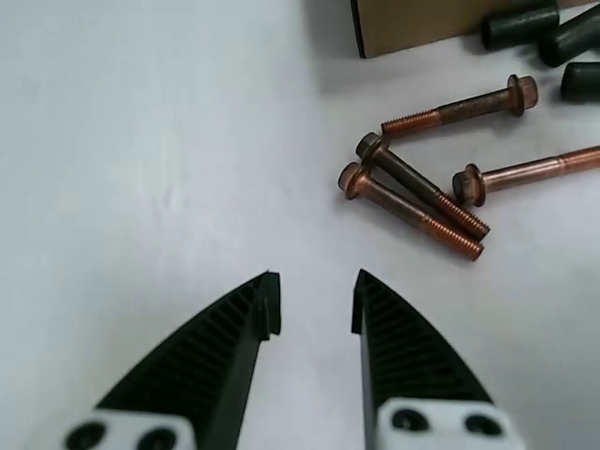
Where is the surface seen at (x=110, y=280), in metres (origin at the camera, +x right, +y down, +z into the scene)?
(-0.107, 0.032, 0.239)

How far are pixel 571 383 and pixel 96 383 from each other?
0.220 metres

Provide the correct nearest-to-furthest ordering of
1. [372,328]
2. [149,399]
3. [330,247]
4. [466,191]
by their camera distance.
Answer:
[149,399] < [372,328] < [466,191] < [330,247]

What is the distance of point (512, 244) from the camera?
19.3 centimetres

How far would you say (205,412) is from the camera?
80mm

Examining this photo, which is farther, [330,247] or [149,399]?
[330,247]

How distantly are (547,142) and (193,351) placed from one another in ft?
0.632

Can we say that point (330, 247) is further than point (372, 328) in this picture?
Yes

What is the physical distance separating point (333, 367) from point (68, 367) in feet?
0.468

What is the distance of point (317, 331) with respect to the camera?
0.201m

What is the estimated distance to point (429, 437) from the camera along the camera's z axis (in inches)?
2.81

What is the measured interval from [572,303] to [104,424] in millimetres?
182

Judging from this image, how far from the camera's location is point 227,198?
9.42 inches

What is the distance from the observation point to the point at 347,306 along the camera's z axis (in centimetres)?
20.1

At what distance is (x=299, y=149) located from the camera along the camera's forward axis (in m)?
0.239

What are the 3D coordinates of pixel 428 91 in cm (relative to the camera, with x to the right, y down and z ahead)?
(7.0, -7.3, 23.2)

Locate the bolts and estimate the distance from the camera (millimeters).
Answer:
(459, 108), 210 millimeters

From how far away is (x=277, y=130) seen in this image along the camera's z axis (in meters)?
0.248
